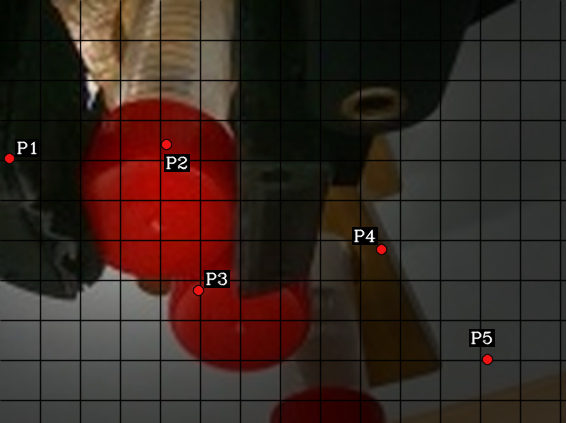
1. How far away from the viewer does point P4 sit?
174 mm
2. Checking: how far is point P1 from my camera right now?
74 mm
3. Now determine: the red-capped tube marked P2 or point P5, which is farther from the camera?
Point P5
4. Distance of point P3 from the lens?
97 mm
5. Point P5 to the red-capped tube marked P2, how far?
270 mm
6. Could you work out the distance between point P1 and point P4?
112 mm
